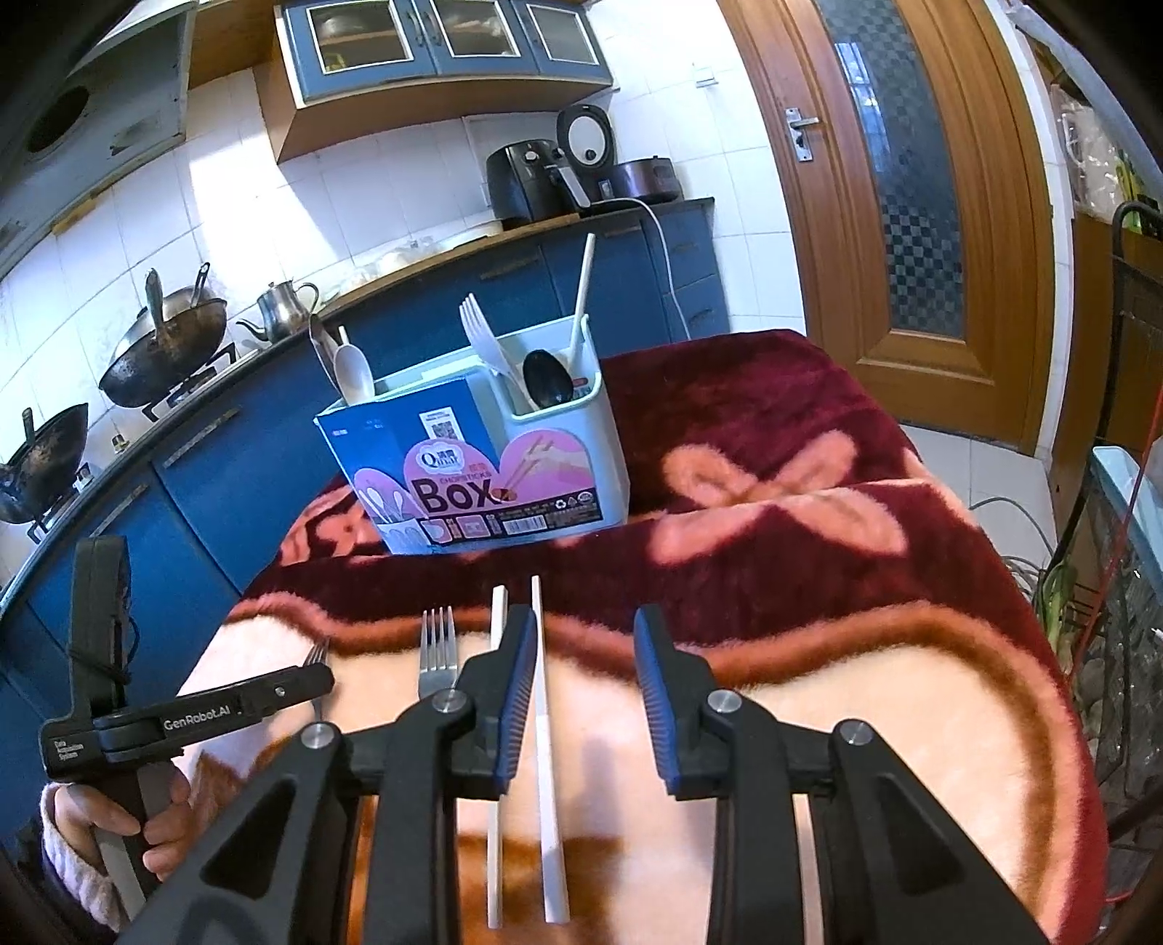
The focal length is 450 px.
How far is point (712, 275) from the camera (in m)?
1.323
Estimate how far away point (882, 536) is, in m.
0.192
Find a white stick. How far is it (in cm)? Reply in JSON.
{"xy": [546, 795], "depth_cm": 14.2}
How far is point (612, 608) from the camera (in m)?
0.215
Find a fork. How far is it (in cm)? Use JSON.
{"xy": [437, 631], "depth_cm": 22.6}
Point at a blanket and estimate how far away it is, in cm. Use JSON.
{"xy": [797, 546], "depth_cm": 20.8}
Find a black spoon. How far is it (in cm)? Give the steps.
Pixel: (546, 381)
Opposite edges: (525, 384), (566, 370)
Size in pixels = √((566 − 525)² + (384 − 370)²) = 43 px
Real size ≈ 2.7 cm
Distance = focal length × real size / size in pixels = 450 × 2.7 / 43 = 28.3 cm
